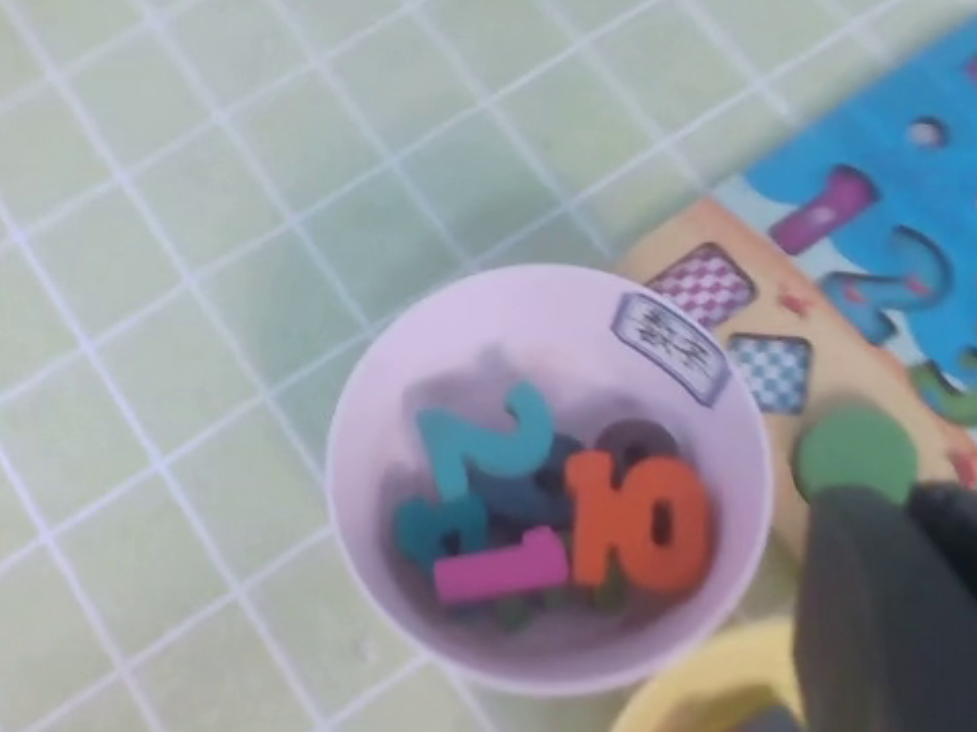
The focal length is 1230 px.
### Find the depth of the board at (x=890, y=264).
~40.2 cm

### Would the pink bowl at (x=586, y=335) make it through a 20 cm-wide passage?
Yes

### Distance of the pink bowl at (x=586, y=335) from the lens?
~37.5 cm

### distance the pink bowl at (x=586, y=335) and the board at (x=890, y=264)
~10.8 cm

